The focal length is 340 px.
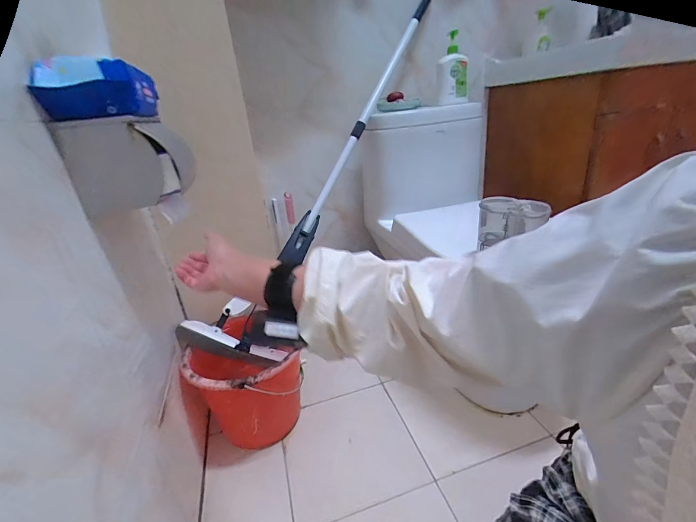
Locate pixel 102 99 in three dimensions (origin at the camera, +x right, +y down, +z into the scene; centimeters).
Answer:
(-32.6, -21.4, 45.2)

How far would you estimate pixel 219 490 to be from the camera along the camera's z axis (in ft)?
2.286

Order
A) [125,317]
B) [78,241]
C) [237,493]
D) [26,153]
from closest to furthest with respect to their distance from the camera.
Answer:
[26,153]
[78,241]
[125,317]
[237,493]

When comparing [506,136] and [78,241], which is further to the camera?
[506,136]

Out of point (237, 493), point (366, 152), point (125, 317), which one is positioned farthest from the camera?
point (366, 152)

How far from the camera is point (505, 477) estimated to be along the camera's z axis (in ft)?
2.351

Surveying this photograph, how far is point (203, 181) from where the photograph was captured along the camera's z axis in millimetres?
844

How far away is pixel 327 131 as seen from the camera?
3.841 feet

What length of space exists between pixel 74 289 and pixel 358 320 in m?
0.363

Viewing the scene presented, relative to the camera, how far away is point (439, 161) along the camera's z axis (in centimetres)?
119.4

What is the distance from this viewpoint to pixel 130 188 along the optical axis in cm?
50.1

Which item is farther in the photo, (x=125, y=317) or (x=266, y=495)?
(x=266, y=495)

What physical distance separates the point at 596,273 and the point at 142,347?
0.648 meters

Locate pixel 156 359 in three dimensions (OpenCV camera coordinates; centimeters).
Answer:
(-35.8, 18.5, 63.6)

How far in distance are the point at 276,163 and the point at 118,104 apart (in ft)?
2.708

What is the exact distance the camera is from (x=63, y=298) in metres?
0.404

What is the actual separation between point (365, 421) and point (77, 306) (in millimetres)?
676

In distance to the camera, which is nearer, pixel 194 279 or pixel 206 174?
pixel 194 279

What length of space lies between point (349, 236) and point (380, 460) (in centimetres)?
78.2

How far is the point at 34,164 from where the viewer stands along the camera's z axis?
1.318 feet

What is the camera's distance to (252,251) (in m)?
1.010

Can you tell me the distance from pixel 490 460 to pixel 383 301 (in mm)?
642

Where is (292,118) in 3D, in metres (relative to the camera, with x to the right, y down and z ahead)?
(-0.186, -0.483, 1.151)
